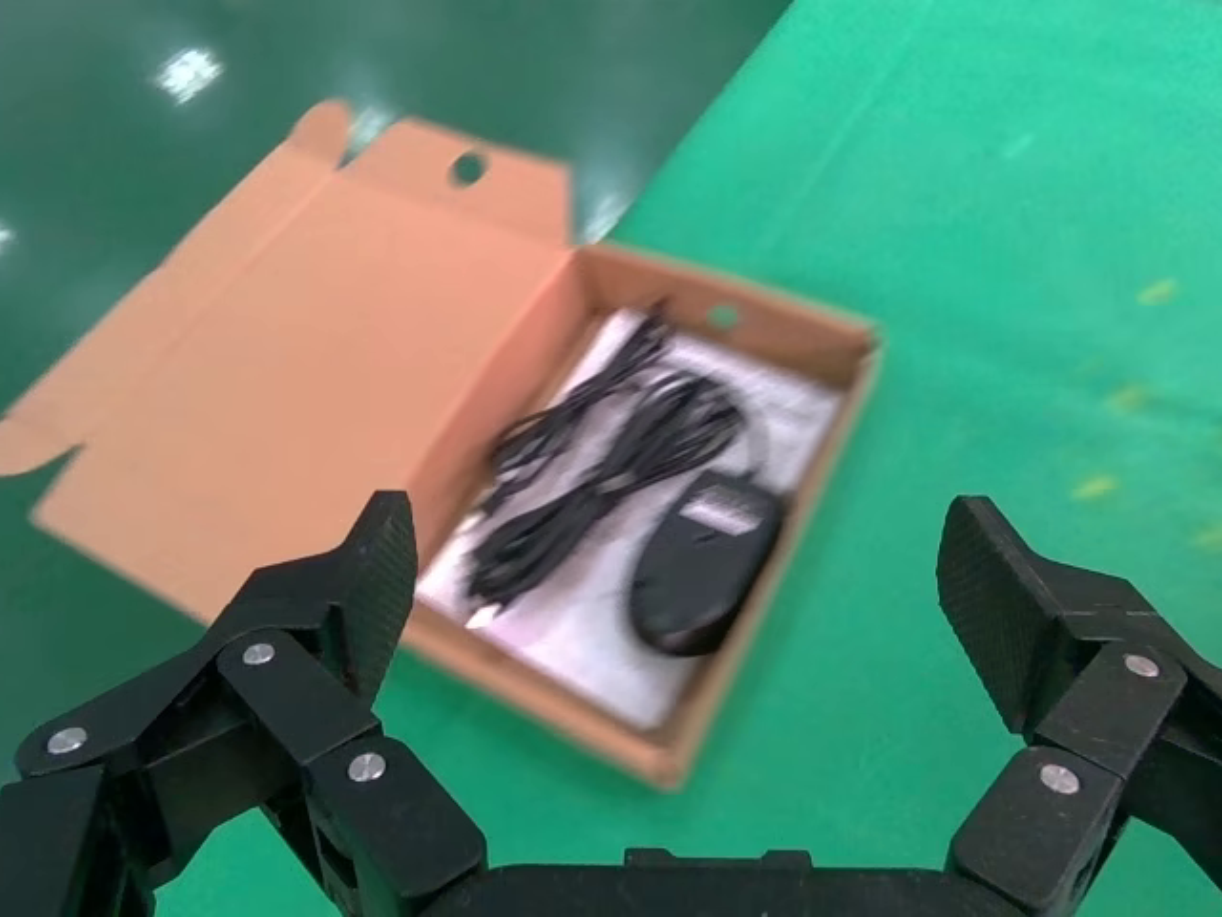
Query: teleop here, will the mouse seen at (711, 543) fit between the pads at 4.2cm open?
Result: no
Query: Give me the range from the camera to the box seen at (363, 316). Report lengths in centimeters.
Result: 48
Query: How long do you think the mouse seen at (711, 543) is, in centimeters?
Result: 10
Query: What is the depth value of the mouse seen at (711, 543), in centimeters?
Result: 40
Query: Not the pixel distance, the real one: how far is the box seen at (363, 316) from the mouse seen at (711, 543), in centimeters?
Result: 24
